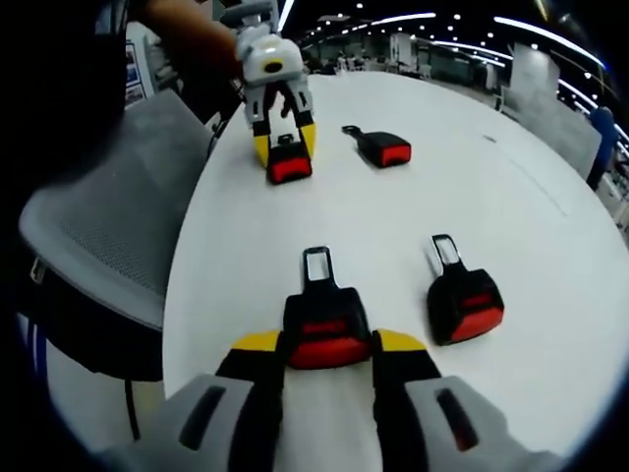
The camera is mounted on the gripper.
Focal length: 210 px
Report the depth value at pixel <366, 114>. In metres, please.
0.391
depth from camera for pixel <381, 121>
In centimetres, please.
35.4
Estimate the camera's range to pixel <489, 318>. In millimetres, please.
89
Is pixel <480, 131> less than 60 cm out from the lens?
Yes
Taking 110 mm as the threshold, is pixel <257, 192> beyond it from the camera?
Yes
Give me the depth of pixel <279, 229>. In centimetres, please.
18.9
